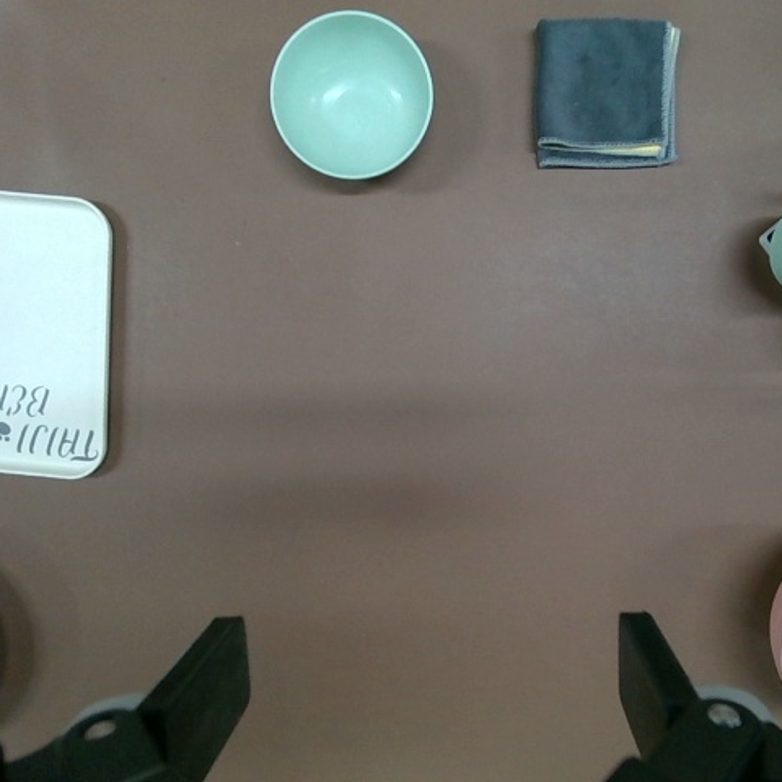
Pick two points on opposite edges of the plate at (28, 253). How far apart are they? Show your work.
Actual span: about 26.7 cm
Edge pixels: (31, 194), (31, 474)
Span in the image = 474 - 194 = 280 px
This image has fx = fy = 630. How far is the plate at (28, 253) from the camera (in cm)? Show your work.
Distance = focal length * actual span / span in the image = 630 * 26.7 / 280 = 60.1 cm
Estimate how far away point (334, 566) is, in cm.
61.4
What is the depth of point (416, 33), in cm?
56.1
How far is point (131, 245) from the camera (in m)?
0.587
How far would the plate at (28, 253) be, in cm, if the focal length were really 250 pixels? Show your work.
Distance = focal length * actual span / span in the image = 250 * 26.7 / 280 = 23.8 cm
